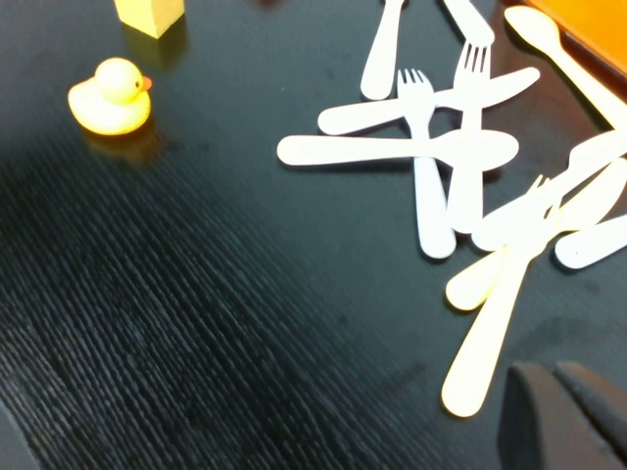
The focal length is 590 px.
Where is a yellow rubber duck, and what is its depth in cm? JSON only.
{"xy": [110, 103], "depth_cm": 38.3}
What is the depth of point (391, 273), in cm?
35.8
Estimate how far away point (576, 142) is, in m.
0.416
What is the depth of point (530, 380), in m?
0.105
